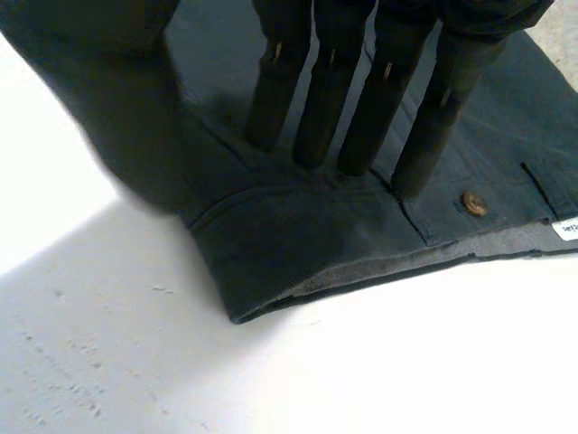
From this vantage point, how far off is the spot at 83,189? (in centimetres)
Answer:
18.3 cm or so.
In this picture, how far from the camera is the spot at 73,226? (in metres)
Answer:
The depth is 0.175 m.
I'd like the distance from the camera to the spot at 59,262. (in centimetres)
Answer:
Estimated at 16.7 cm.
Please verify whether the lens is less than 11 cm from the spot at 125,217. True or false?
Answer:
False
